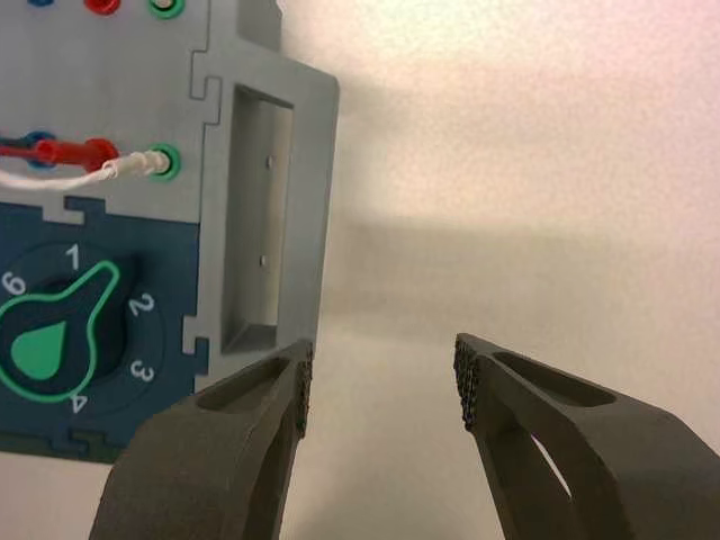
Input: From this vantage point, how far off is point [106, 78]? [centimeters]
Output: 17.3 centimeters
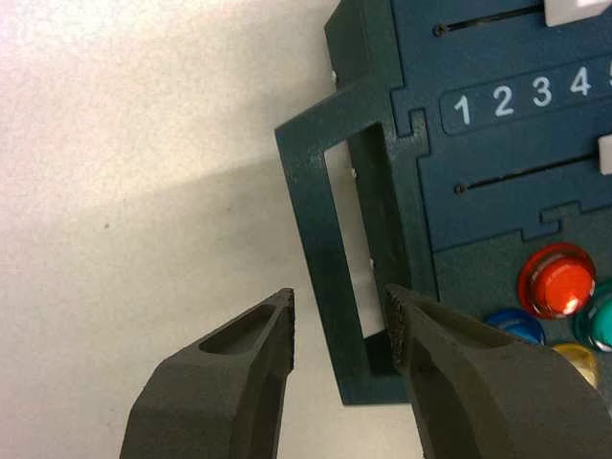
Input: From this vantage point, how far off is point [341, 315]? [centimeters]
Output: 15.9 centimeters
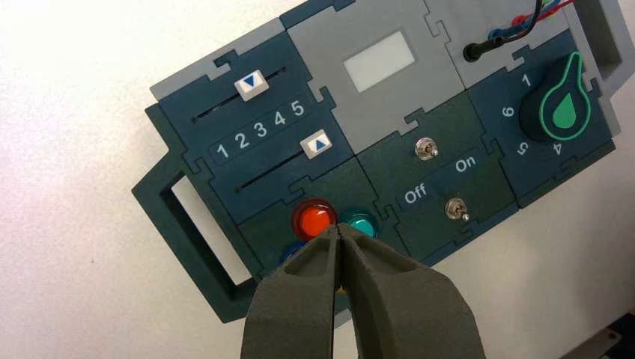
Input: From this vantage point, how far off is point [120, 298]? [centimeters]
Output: 30.8 centimeters
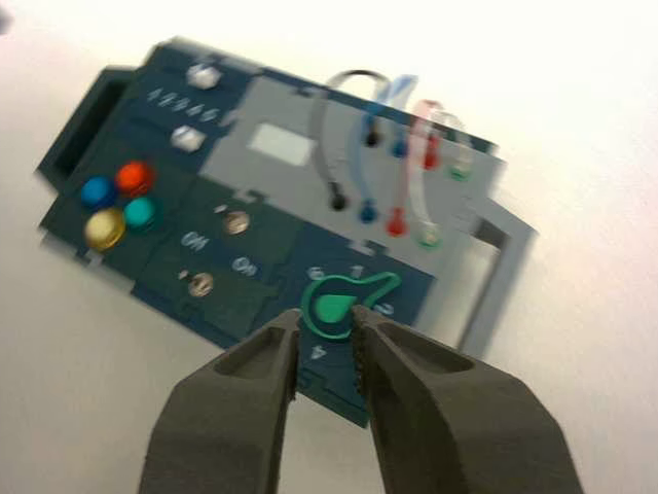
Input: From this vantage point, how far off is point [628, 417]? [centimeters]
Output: 33.8 centimeters
